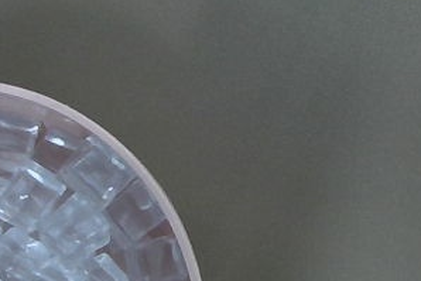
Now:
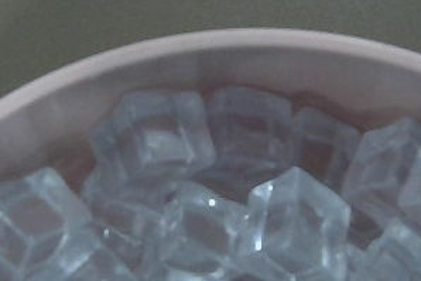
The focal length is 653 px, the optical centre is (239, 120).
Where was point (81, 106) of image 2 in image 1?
out of view
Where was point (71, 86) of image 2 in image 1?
out of view
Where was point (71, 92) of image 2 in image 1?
out of view
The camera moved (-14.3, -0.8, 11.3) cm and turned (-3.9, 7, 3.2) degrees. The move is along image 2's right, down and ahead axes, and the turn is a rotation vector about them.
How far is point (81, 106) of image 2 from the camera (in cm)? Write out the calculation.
Same point in image 1: out of view, so can't triangulate
Depth ≈ 14.8 cm
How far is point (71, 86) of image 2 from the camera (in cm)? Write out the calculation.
Same point in image 1: out of view, so can't triangulate
Depth ≈ 13.0 cm
